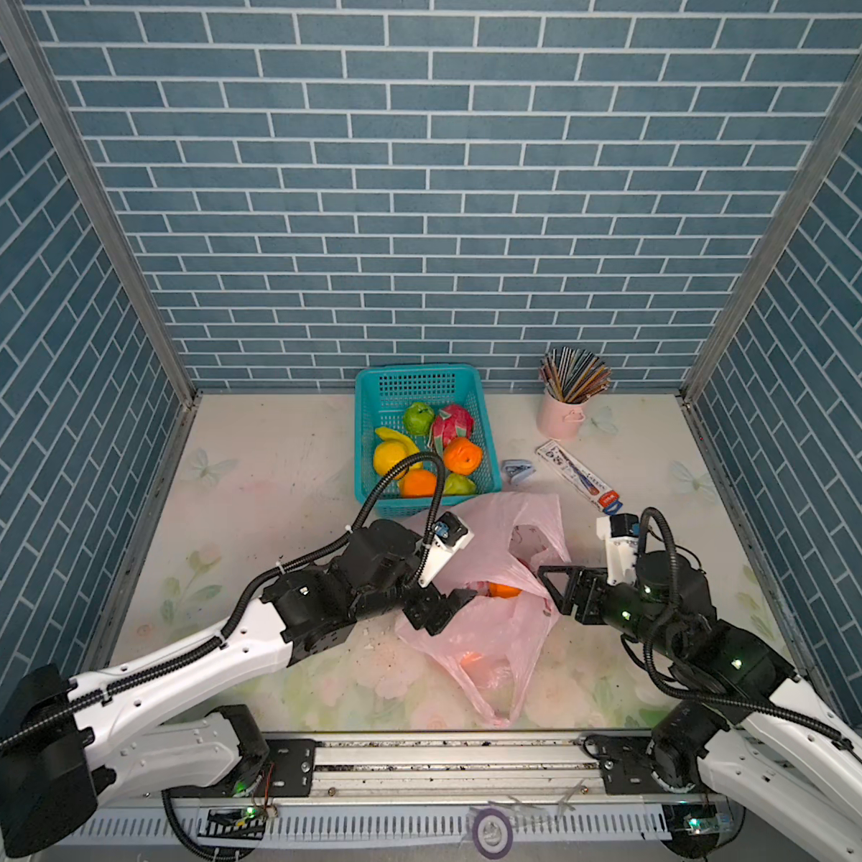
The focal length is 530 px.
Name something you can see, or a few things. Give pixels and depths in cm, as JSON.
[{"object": "pink metal pencil bucket", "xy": [558, 420], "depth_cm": 110.1}, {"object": "aluminium base rail", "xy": [396, 774], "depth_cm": 75.9}]
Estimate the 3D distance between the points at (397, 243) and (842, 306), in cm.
74.0
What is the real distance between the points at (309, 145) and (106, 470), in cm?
66.2
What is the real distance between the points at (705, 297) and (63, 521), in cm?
124.5
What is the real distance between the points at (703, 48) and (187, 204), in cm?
84.3
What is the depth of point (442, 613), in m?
0.661
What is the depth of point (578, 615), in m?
0.664
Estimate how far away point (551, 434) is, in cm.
114.8
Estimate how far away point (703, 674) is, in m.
0.546
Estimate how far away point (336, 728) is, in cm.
79.1
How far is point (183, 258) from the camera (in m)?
1.011
